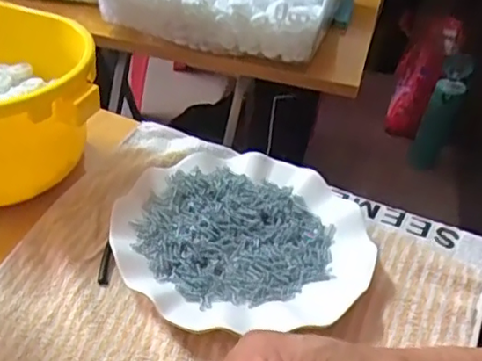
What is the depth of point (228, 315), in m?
0.416
